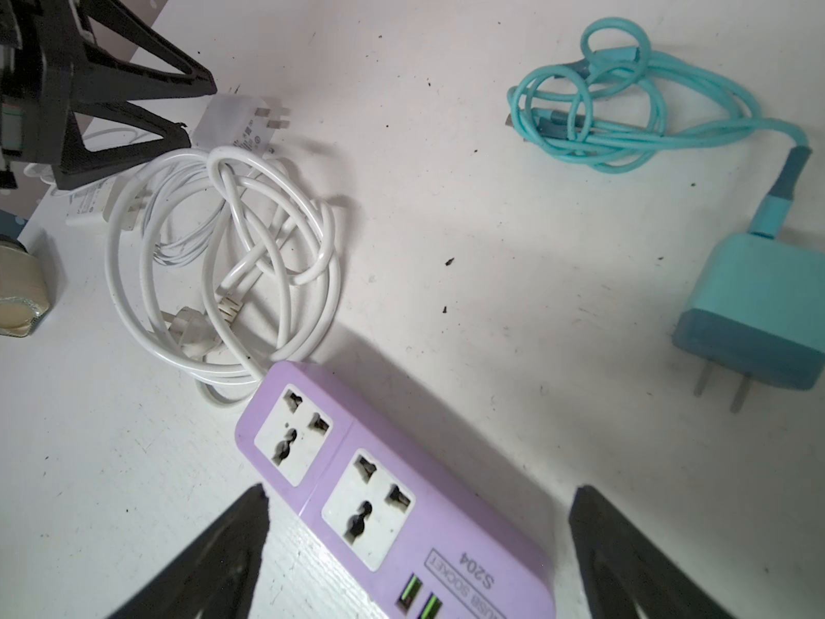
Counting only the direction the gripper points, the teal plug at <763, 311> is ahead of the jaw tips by 5.1 centimetres.
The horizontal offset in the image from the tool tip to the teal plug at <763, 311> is 12.5 centimetres right.
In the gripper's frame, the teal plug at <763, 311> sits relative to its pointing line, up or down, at 2.9 centimetres up.
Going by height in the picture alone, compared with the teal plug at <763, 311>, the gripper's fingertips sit lower.
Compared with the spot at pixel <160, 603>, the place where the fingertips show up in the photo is higher.
